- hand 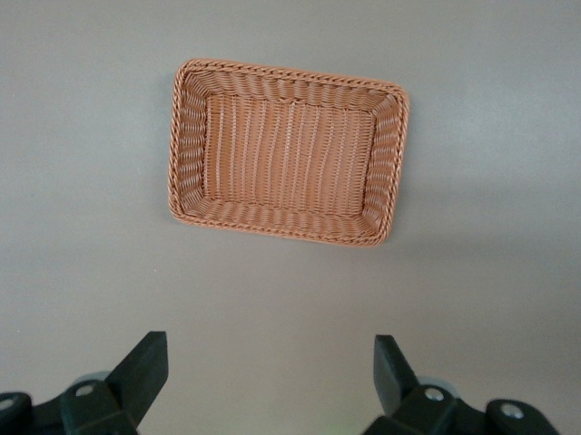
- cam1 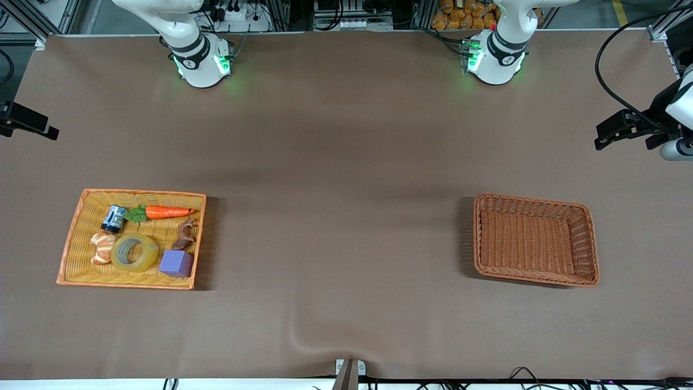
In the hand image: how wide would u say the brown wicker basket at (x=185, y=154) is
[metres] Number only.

0.243

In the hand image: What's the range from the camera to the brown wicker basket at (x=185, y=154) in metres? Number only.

0.544

